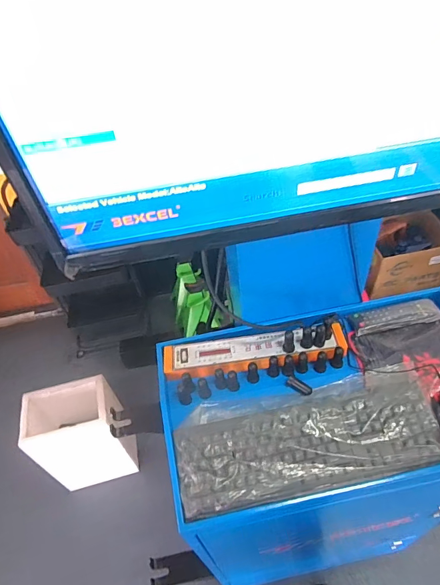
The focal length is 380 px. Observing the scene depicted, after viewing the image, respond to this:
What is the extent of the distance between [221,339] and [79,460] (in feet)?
3.270

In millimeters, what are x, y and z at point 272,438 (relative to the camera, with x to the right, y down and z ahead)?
(88, 247, 601)

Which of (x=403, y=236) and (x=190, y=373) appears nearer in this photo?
(x=190, y=373)

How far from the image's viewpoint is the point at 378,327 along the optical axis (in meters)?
0.724

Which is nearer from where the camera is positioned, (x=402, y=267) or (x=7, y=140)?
(x=7, y=140)

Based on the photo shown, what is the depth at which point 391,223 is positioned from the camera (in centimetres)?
215.3

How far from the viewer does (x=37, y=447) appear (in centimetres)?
126.0

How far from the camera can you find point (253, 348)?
0.707 metres

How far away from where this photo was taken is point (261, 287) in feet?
2.447

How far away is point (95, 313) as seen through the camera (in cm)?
202.1

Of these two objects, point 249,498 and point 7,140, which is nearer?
point 7,140

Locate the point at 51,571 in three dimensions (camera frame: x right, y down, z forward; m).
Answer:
(-0.662, 1.099, 1.366)

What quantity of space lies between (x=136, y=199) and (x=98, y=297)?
163.8 cm

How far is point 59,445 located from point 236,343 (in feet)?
3.126

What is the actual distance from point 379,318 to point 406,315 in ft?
0.174

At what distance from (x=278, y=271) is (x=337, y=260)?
110mm

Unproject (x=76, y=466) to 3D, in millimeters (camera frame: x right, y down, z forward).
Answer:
(-546, 667, 1372)

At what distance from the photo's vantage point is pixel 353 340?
72.5 centimetres

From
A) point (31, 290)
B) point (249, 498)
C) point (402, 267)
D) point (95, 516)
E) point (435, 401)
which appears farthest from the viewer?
point (31, 290)

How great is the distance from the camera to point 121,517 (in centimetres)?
153.3

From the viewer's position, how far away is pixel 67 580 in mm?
1360

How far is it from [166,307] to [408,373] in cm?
164.0

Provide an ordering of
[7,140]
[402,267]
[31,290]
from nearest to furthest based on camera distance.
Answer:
[7,140] → [402,267] → [31,290]
